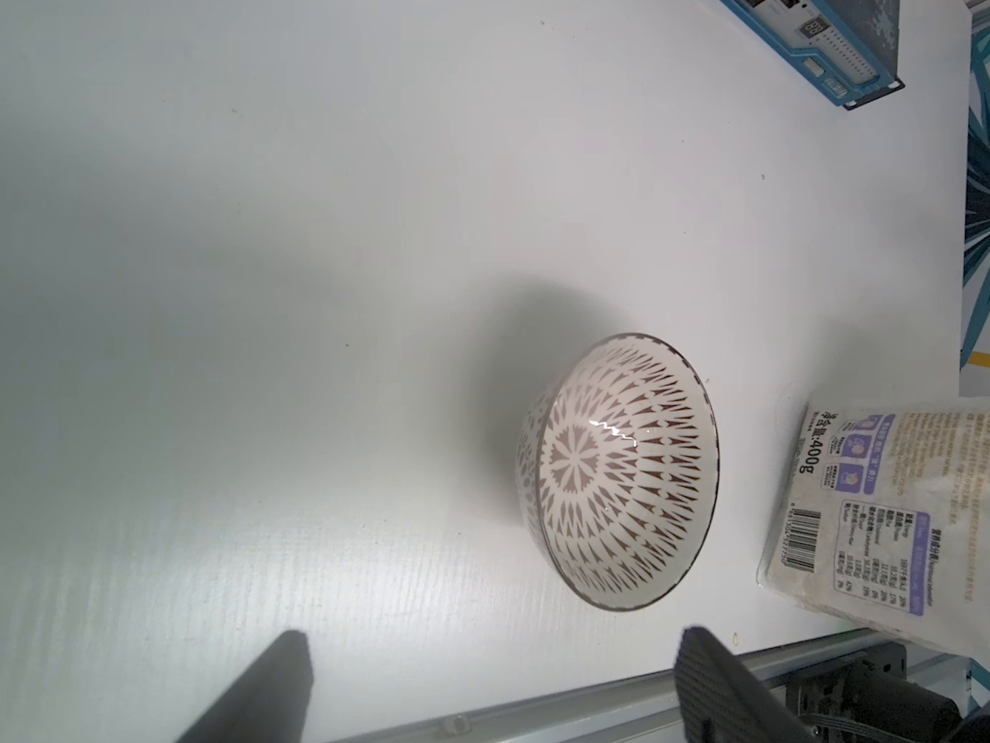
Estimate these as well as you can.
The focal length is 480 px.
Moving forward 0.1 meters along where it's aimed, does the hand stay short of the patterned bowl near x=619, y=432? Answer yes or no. Yes
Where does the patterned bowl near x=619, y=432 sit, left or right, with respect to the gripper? Right
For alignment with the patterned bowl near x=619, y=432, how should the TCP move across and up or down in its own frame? Right: 0.070 meters, then down: 0.056 meters
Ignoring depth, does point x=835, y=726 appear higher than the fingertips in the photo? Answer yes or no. No
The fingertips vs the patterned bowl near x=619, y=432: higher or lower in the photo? Lower
